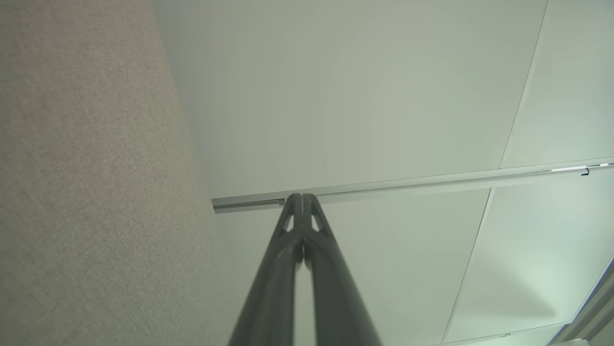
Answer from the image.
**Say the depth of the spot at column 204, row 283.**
Estimated at 35.7 centimeters.

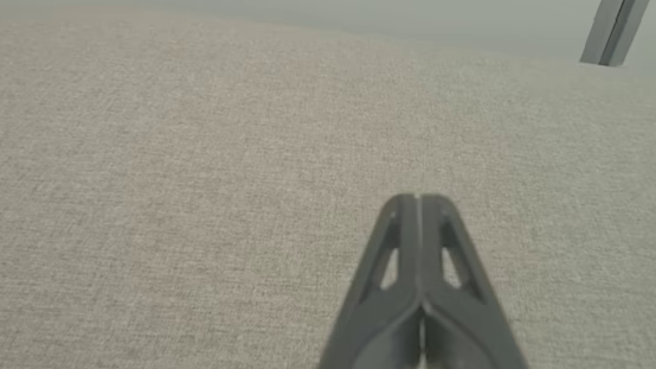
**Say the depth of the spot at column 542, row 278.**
Estimated at 24.2 centimeters.

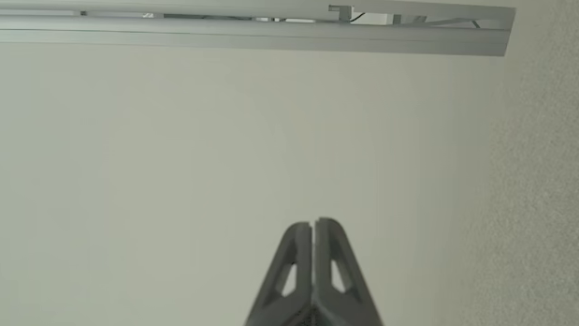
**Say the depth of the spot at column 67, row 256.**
Estimated at 91.5 centimeters.

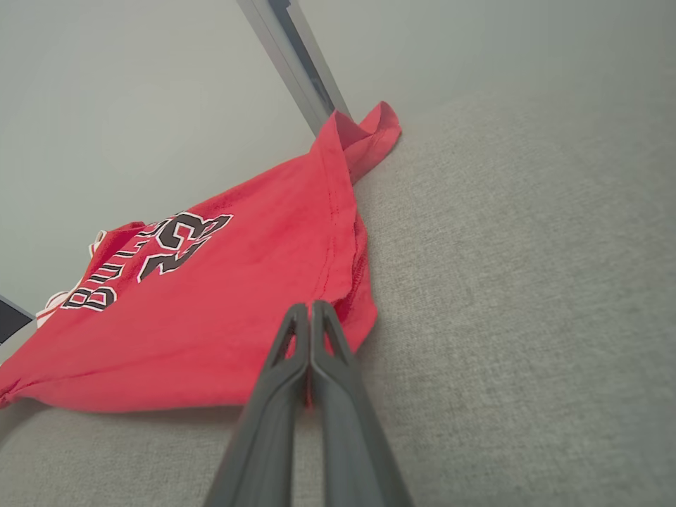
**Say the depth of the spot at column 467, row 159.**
Estimated at 22.2 centimeters.

